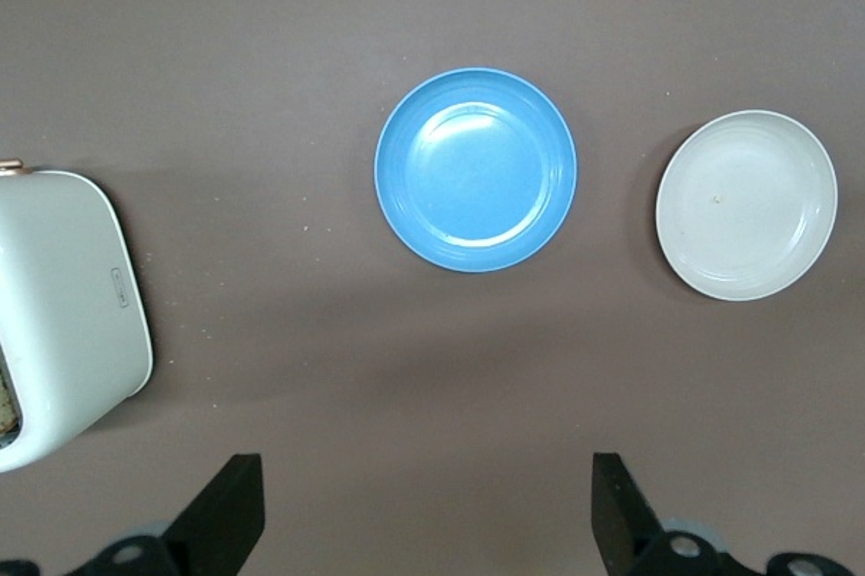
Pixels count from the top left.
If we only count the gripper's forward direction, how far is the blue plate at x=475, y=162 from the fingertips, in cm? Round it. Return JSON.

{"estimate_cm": 41}

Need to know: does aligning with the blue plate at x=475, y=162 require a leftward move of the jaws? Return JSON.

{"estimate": false}

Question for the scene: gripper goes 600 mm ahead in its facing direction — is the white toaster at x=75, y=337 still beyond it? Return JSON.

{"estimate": false}

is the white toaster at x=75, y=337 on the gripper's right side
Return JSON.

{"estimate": false}

